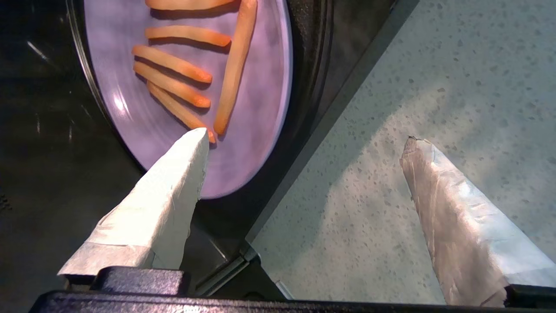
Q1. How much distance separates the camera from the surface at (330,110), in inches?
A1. 6.7 inches

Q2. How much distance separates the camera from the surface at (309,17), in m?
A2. 0.152 meters

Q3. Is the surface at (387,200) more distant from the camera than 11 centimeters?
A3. yes

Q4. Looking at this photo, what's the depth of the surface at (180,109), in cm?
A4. 22.1 centimeters

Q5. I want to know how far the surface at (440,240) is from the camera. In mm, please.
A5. 95 millimeters

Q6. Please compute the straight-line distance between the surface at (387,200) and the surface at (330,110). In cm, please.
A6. 9.8 centimeters

